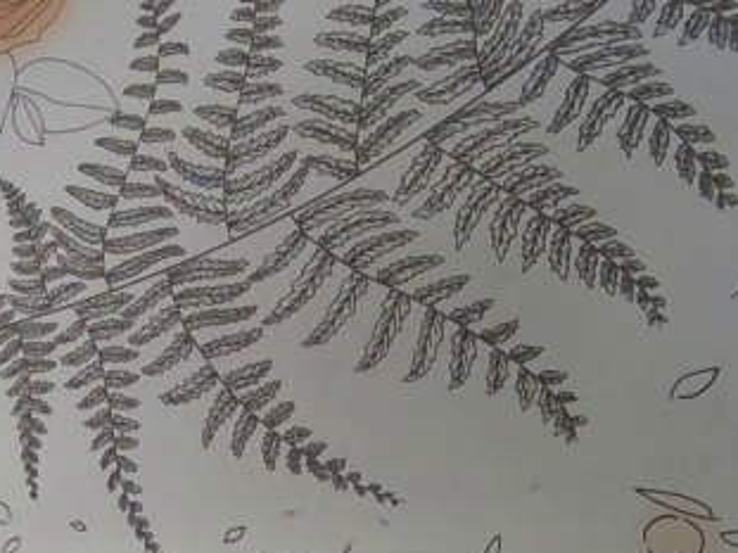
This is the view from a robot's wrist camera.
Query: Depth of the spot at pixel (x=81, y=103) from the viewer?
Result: 17.2 centimeters
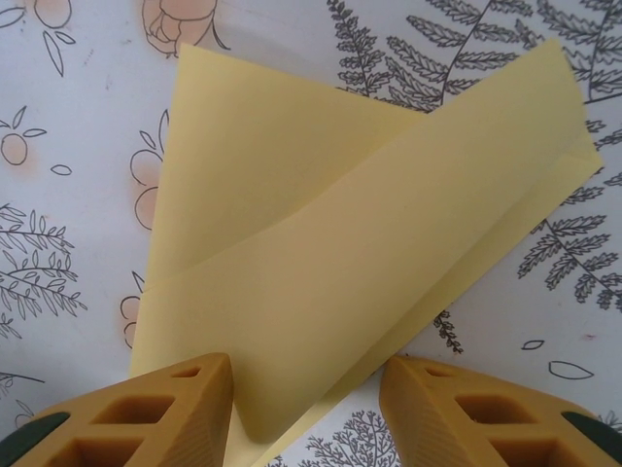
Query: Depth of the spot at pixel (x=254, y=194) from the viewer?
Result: 8.6 centimeters
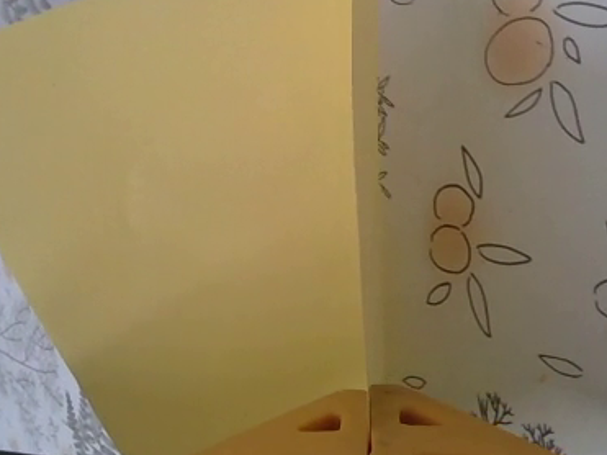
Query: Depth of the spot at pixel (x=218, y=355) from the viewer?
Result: 11.7 centimeters
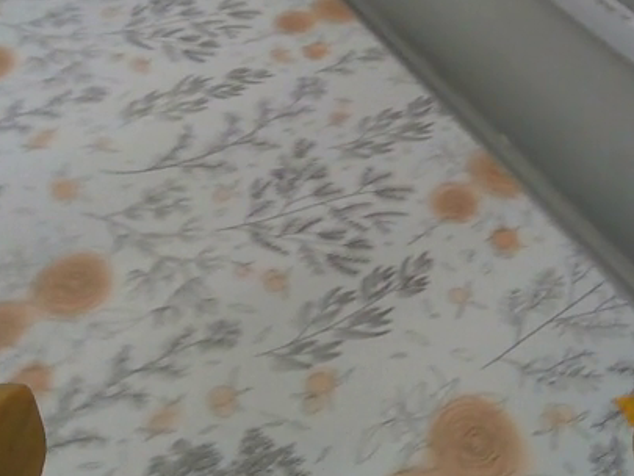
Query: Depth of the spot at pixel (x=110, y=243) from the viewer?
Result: 35.0 centimeters
